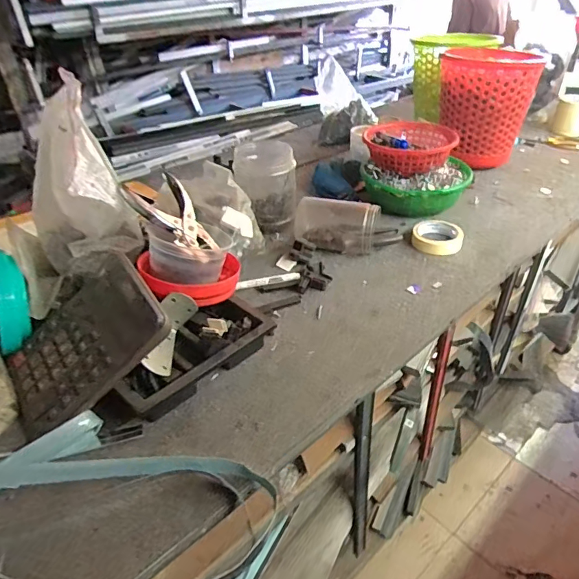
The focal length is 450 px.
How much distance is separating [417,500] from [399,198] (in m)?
0.992

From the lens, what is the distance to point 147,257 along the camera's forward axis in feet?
2.305

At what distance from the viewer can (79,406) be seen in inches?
21.45

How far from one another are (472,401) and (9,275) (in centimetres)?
114.7

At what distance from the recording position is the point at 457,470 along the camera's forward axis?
1692 millimetres

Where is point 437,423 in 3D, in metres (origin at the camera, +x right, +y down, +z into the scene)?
(0.402, 0.361, 1.164)

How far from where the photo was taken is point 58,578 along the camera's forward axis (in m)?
0.429

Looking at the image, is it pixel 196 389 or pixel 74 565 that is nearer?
pixel 74 565

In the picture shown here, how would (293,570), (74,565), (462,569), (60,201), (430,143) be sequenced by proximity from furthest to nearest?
(462,569) > (430,143) > (293,570) > (60,201) > (74,565)

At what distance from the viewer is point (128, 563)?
431 mm

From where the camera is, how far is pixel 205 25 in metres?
2.552

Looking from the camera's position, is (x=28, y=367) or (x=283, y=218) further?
(x=283, y=218)

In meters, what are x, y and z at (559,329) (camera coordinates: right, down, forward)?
(0.867, 0.130, 1.369)

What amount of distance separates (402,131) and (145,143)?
1546 millimetres

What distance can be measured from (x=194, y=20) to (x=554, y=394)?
2.623 metres

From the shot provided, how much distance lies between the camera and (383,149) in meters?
0.951

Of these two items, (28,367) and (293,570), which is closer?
(28,367)

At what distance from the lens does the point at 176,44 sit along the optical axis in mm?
2604

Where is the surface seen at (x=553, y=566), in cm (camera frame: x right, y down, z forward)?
(87.6, 91.7, 137.9)

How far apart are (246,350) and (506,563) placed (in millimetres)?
1365

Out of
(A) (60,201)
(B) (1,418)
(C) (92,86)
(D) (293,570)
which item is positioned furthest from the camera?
(C) (92,86)

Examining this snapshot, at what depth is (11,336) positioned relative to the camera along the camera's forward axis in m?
0.633

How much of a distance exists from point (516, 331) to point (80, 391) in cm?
118.6
